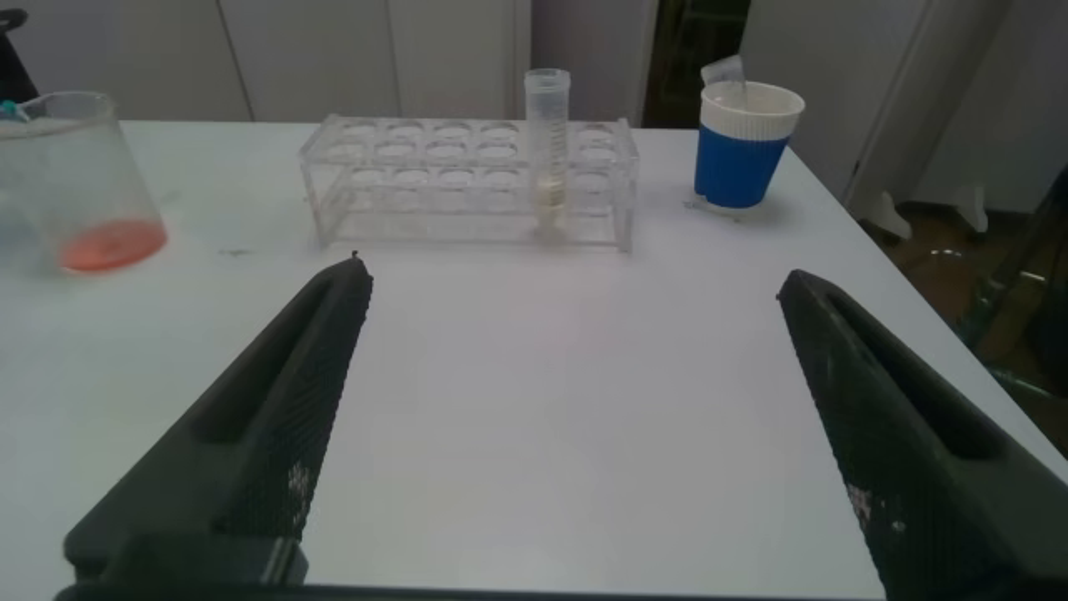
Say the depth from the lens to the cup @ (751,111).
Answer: 43.4 centimeters from the camera.
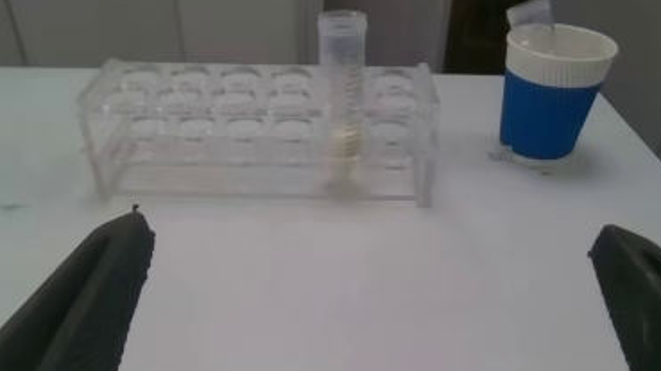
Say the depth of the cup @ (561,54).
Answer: 43.3 centimeters from the camera.
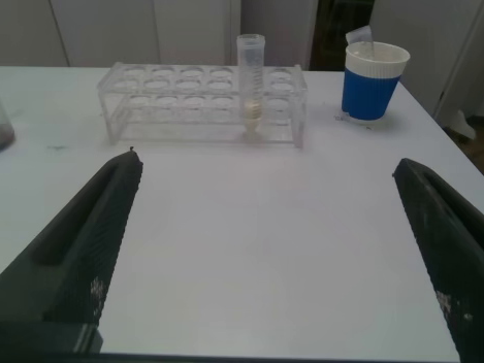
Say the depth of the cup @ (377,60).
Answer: 43.5 centimeters from the camera.
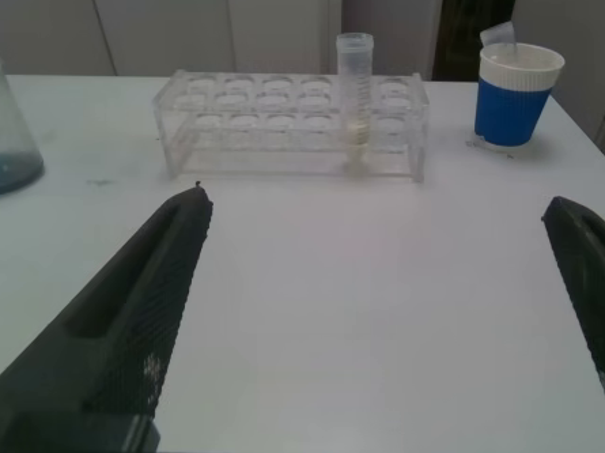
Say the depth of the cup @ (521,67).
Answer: 43.3 centimeters from the camera.
